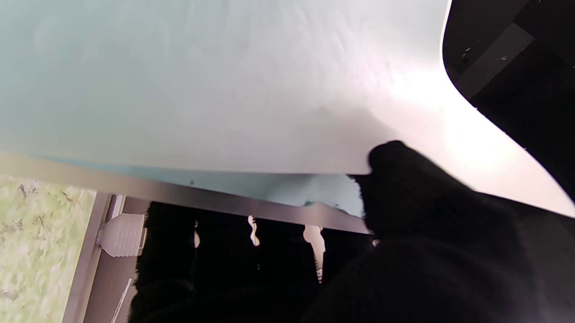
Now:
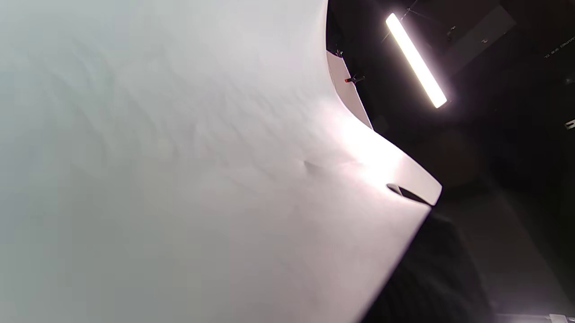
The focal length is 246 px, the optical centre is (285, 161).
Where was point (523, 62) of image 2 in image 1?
[550, 74]
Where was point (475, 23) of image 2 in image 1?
[491, 43]
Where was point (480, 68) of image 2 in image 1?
[504, 85]
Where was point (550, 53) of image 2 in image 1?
out of view
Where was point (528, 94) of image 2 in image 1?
[563, 106]
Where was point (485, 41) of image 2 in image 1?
[505, 58]
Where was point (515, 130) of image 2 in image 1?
[556, 145]
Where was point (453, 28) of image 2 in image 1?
[468, 49]
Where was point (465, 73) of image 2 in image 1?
[488, 92]
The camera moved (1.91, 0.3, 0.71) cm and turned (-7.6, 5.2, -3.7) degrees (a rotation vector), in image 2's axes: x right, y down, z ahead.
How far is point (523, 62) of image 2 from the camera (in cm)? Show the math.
Match in image 1: (550, 74)
Lens distortion: too large to triangulate
Depth ~ 178.0 cm
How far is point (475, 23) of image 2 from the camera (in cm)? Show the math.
Match in image 1: (491, 43)
Lens distortion: small
Corrected for the turn = (491, 43) rotated by (7.6, -5.2, 3.7) degrees = (476, 24)
Disparity in x = 476 - 475 = 1 px, too small to triangulate
Depth ~ 207.7 cm
